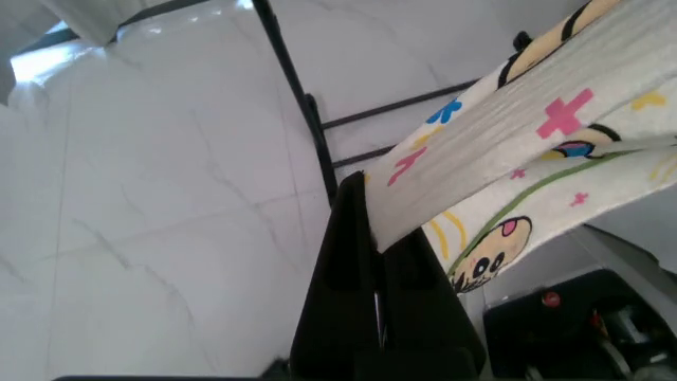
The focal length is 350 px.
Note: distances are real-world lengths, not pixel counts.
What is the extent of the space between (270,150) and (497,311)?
0.791 m

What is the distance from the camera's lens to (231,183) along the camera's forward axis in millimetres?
1103

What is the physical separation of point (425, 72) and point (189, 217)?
902 mm

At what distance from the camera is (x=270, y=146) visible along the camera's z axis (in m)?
1.130

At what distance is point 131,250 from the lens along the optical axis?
3.482 feet

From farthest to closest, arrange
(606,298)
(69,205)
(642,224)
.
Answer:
(69,205), (642,224), (606,298)

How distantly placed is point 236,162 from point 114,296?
0.537m

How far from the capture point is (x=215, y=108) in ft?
3.951

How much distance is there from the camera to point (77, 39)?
1.353 m

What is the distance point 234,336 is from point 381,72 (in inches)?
37.06

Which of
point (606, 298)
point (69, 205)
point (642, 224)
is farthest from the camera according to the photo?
point (69, 205)

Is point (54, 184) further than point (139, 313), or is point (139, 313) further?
point (54, 184)

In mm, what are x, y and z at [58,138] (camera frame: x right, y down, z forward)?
(-999, -193, 1226)

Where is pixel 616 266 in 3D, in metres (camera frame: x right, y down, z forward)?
(0.538, 0.143, 0.660)

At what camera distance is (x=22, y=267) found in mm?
1075

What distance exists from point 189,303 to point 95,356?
0.295 m

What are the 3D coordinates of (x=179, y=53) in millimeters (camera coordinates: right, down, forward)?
(-599, -526, 1301)

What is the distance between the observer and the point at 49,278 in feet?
3.461

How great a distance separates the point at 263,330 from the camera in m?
0.939

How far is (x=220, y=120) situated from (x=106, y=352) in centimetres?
77.7

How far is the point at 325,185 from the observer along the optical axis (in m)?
1.037

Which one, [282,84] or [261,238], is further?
[282,84]

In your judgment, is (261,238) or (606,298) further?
(261,238)
